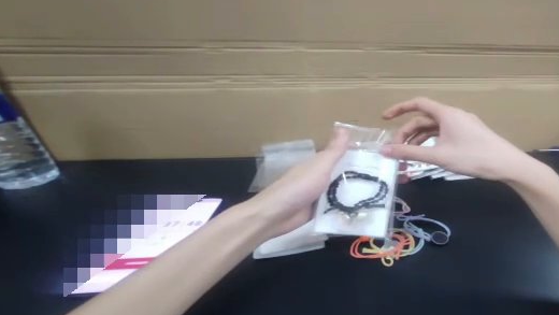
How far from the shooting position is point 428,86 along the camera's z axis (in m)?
0.48

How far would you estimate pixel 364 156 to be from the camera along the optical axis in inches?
12.59

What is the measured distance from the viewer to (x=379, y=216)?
12.02 inches

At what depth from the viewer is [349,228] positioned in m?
0.31

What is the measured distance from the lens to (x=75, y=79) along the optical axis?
63.5 centimetres

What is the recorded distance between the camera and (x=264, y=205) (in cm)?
30.2

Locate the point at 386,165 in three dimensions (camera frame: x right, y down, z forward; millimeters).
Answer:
(100, 11, 311)

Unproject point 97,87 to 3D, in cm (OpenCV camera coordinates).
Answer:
(-24.8, -13.9, 62.7)

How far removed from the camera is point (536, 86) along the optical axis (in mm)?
449

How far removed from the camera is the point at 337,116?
529mm

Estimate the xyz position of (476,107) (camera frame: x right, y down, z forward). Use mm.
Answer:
(319, -112, 484)

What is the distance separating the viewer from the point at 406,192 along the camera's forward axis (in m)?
0.45
